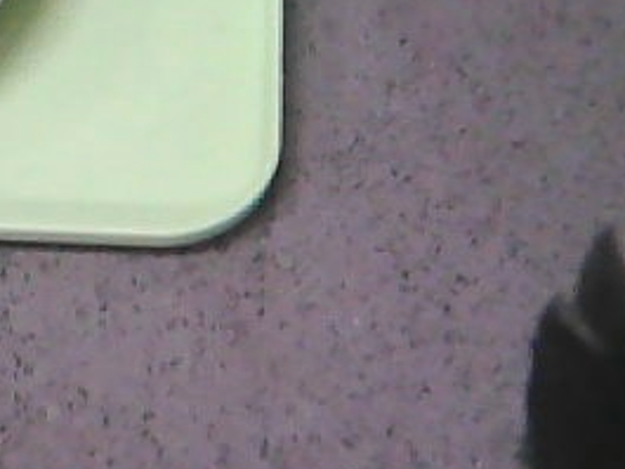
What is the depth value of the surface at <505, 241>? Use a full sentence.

Along the camera's viewing axis, the surface at <505, 241> is 0.34 metres out.

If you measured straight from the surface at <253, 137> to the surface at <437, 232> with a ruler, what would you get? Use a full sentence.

Taking depth into account, the surface at <253, 137> and the surface at <437, 232> are 0.06 metres apart.

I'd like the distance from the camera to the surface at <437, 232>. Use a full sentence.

The z-distance from the camera to the surface at <437, 232> is 0.35 metres.

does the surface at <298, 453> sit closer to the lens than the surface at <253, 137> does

yep

